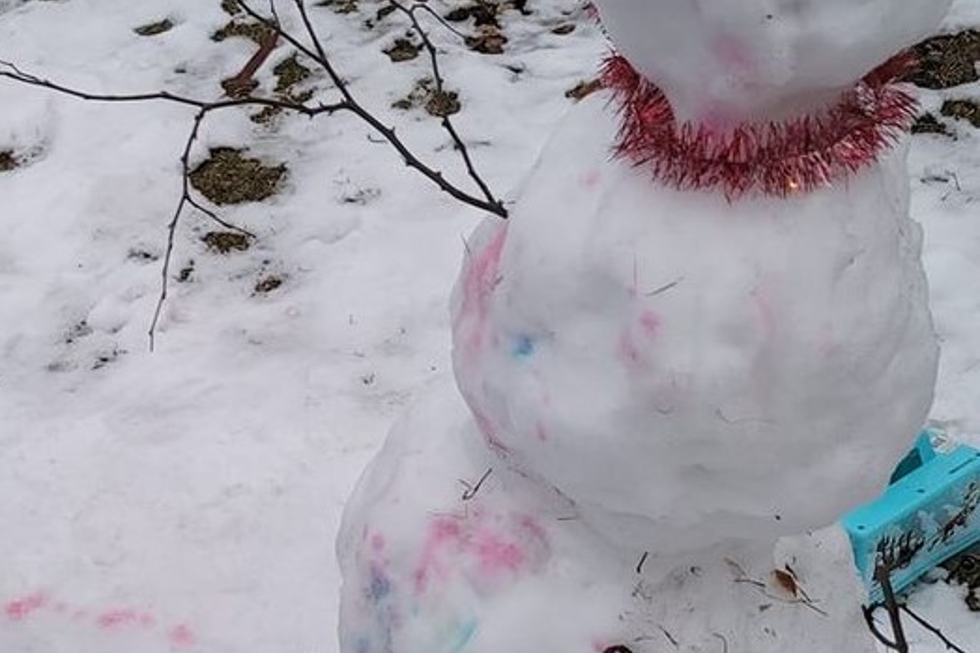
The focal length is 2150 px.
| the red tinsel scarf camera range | 1.5 m |
